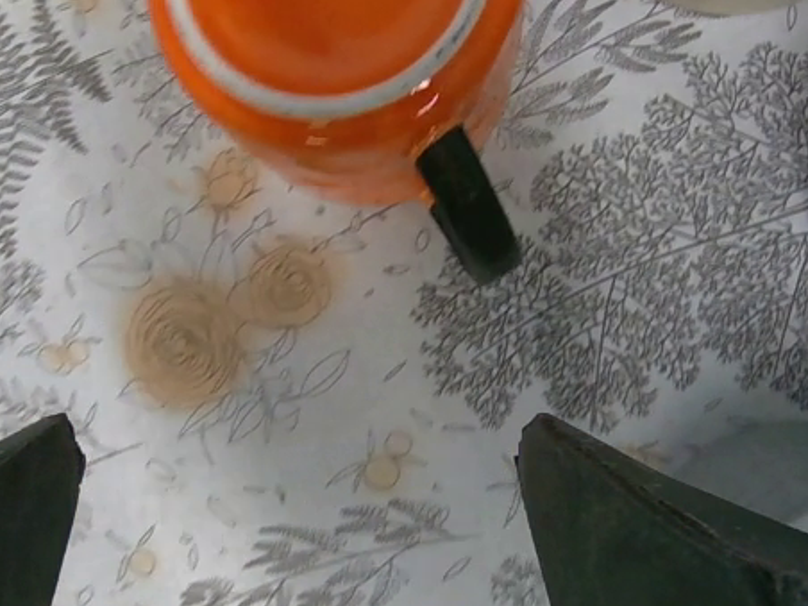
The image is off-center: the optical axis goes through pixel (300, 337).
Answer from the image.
camera frame is x forward, y right, z down. where is the orange mug, in m?

0.154, 0.008, -0.066

Give the 3D coordinates of the handle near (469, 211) relative to the camera origin, in m, with the axis convention x forward, y right, z down.

0.176, 0.038, -0.029

